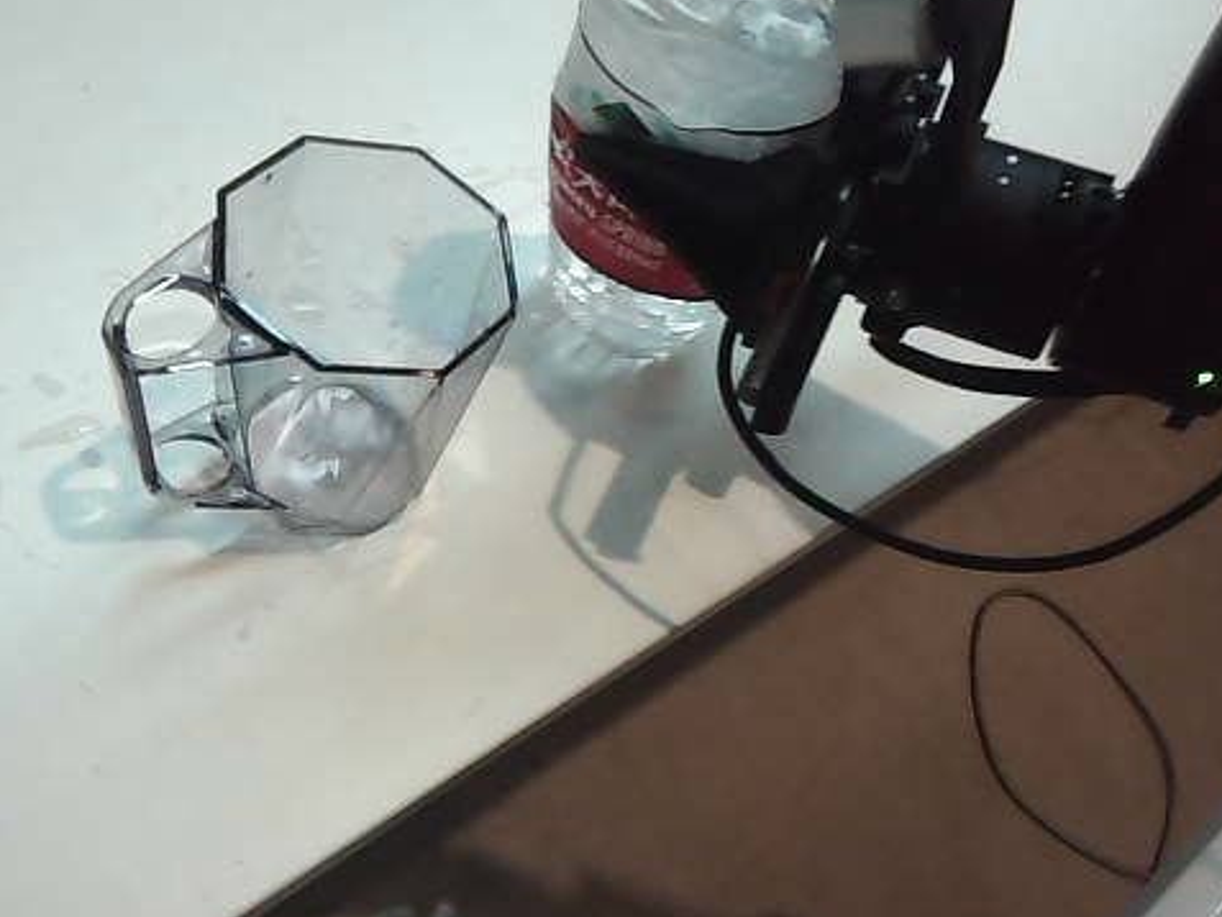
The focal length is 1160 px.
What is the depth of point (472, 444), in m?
0.410
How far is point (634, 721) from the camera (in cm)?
110.4
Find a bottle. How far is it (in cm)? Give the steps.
Location: (700, 49)
Edge pixels: (556, 77), (802, 127)
Apparent size = √((802 - 556)² + (127 - 77)²) = 251 px
Real size ≈ 7.4 cm
Distance = focal length · real size / apparent size = 1160 · 7.4 / 251 = 34.2 cm
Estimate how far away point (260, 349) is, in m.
0.287
